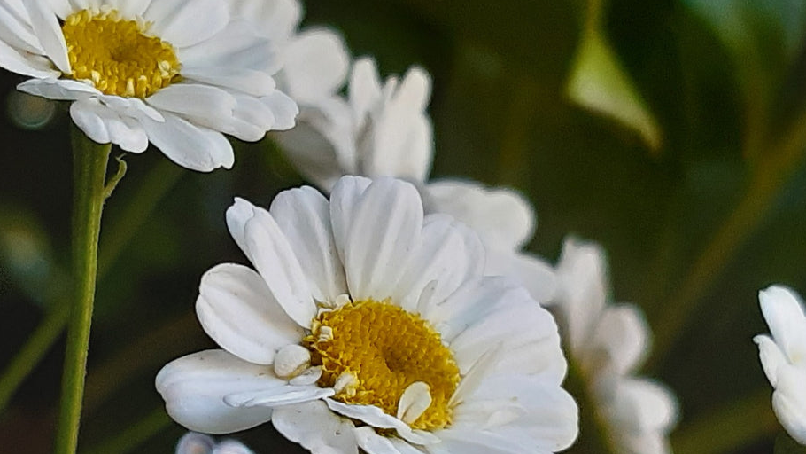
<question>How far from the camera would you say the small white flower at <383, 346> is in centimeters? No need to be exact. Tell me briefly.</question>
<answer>From the lens, the small white flower at <383, 346> is about 10cm away.</answer>
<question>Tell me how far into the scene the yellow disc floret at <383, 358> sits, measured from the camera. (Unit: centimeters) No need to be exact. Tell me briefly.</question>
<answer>From where the picture was taken, the yellow disc floret at <383, 358> is about 10cm away.</answer>
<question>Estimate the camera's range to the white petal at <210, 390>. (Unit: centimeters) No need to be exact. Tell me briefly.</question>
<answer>The depth of the white petal at <210, 390> is 9cm.</answer>
